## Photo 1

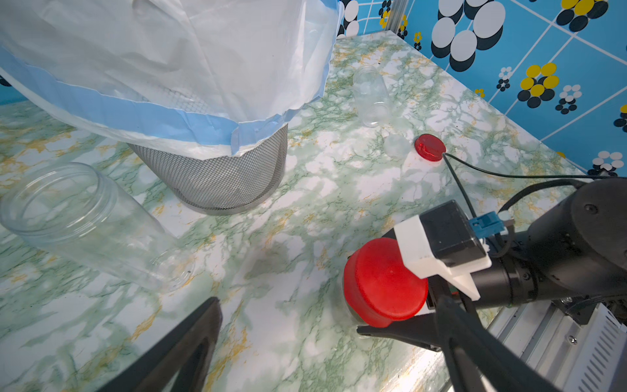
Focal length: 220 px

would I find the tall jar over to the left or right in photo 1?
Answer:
left
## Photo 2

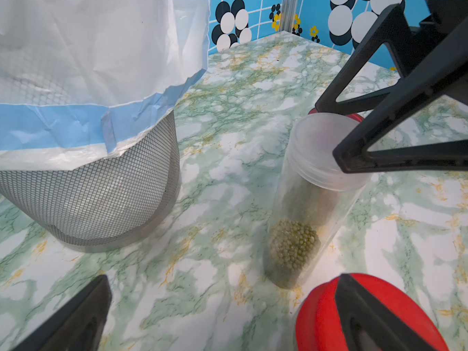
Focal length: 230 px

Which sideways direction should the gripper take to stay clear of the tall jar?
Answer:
left
